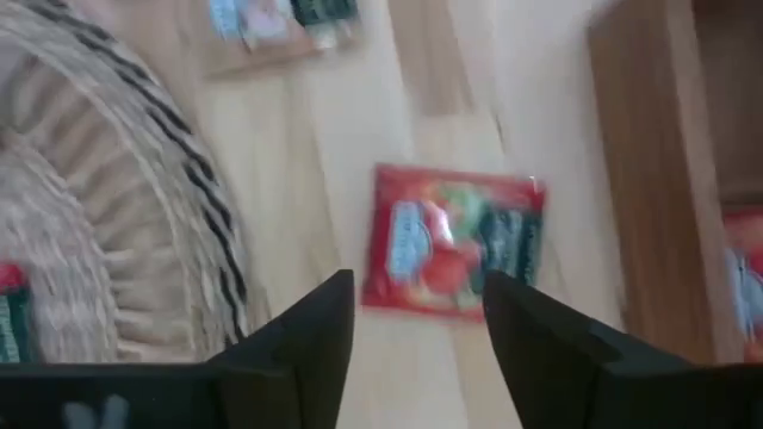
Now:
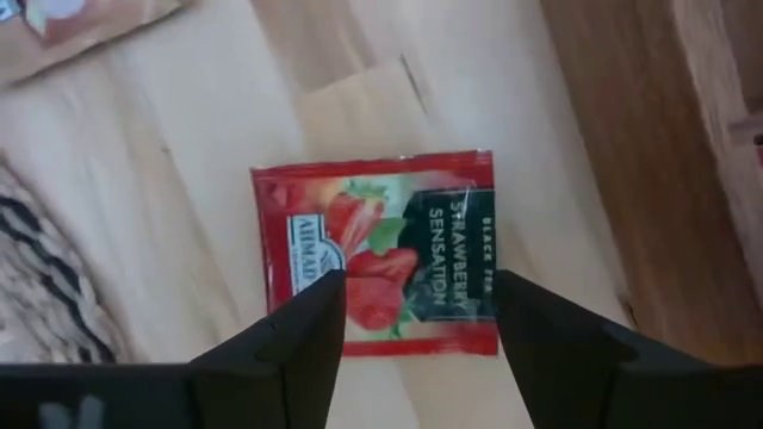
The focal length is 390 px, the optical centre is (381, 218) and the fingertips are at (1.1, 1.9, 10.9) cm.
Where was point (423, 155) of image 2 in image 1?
[499, 176]
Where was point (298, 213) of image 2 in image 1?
[403, 201]
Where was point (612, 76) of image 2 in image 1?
[636, 143]
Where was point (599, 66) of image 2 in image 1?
[627, 134]
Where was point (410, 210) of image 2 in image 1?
[483, 213]
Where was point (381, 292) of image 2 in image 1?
[451, 268]
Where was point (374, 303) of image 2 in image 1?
[445, 276]
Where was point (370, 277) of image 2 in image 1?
[445, 255]
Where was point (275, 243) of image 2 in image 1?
[382, 219]
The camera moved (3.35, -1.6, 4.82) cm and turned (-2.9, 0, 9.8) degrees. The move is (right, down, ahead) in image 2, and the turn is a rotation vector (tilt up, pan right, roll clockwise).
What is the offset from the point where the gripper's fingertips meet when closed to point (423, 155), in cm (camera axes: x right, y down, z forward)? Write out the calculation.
In image 1: (499, 176)
Lens distortion: small
Without the rotation = (499, 176) rotated by (2.9, 0, -9.8) degrees = (489, 136)
Disparity in x = 489 - 423 = 66 px
Pixels from centre = 489 - 381 = 108 px
Depth = (focal length · move right - pixels from centre · move ahead) / disparity = (390 · 3.35 - 108 · 4.82) / 66 = (1306.5 - 520.56) / 66 = 785.94 / 66 = 11.9 cm
Right of the camera = (x - centre x) · depth / focal length = (423 - 381) · 11.9 / 390 = 1.3 cm
Down from the camera = (y - centre y) · depth / focal length = (155 - 218) · 11.9 / 390 = -1.9 cm
From the fingertips = (right, down, depth) - fingertips = (1.3, -1.9, 11.9) - (1.1, 1.9, 10.9) = (0.2, -3.8, 1.0) cm
Is that point where the fingertips would close? no
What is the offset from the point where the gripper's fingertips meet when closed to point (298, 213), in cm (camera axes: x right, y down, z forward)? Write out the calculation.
In image 1: (403, 201)
Lens distortion: small
Without the rotation = (403, 201) rotated by (2.9, 0, -9.8) degrees = (398, 178)
Disparity in x = 398 - 298 = 100 px
Pixels from centre = 398 - 381 = 17 px
Depth = (focal length · move right - pixels from centre · move ahead) / disparity = (390 · 3.35 - 17 · 4.82) / 100 = (1306.5 - 81.94) / 100 = 1224.56 / 100 = 12.2 cm
Right of the camera = (x - centre x) · depth / focal length = (298 - 381) · 12.2 / 390 = -2.6 cm
Down from the camera = (y - centre y) · depth / focal length = (213 - 218) · 12.2 / 390 = -0.2 cm
From the fingertips = (right, down, depth) - fingertips = (-2.6, -0.2, 12.2) - (1.1, 1.9, 10.9) = (-3.7, -2.1, 1.3) cm
Is that point where the fingertips would close? no
